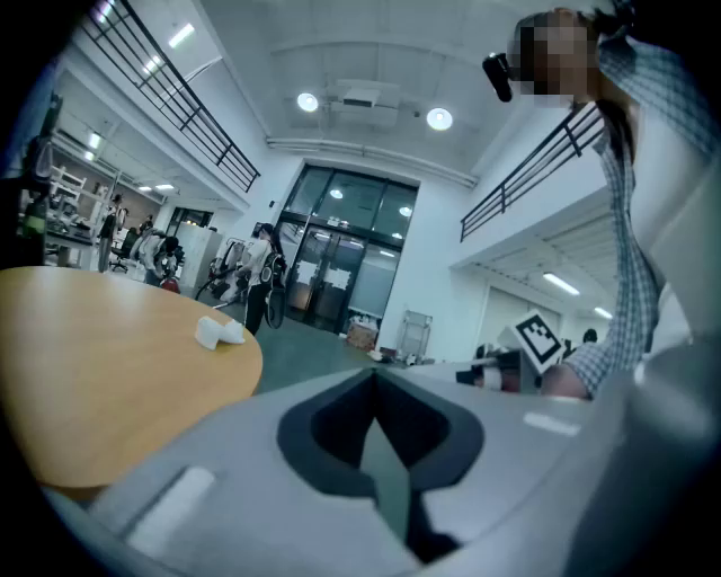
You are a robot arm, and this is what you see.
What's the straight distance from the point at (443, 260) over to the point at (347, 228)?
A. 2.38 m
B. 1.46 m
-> A. 2.38 m
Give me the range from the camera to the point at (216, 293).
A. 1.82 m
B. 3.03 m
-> B. 3.03 m
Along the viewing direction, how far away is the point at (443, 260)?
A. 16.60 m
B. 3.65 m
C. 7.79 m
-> B. 3.65 m
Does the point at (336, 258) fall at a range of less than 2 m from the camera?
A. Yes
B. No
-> B. No
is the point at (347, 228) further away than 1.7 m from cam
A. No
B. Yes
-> B. Yes
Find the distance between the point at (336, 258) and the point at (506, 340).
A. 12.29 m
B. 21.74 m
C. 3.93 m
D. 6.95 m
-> C. 3.93 m
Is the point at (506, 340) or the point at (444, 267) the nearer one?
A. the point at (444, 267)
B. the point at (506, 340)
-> B. the point at (506, 340)
